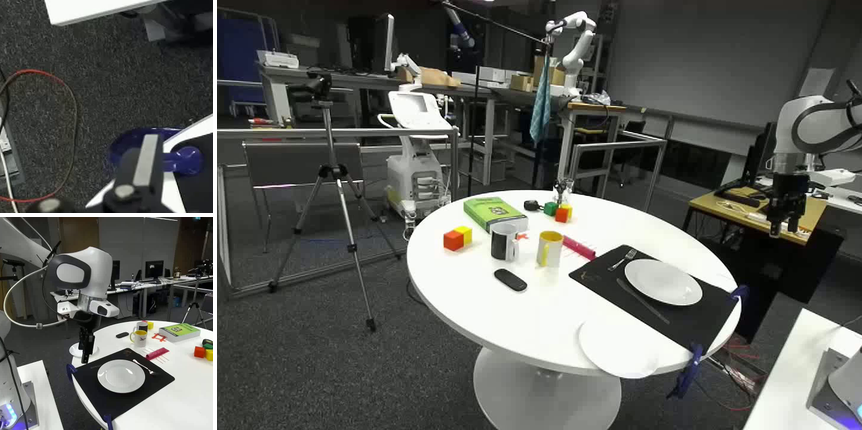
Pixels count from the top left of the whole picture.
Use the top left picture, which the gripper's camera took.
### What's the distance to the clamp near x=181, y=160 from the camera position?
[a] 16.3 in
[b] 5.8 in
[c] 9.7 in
[a] 16.3 in

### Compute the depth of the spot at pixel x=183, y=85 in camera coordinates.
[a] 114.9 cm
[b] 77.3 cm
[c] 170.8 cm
[a] 114.9 cm

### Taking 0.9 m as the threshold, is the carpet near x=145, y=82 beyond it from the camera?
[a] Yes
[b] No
[a] Yes

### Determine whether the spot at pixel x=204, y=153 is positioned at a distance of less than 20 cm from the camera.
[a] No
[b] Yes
[a] No

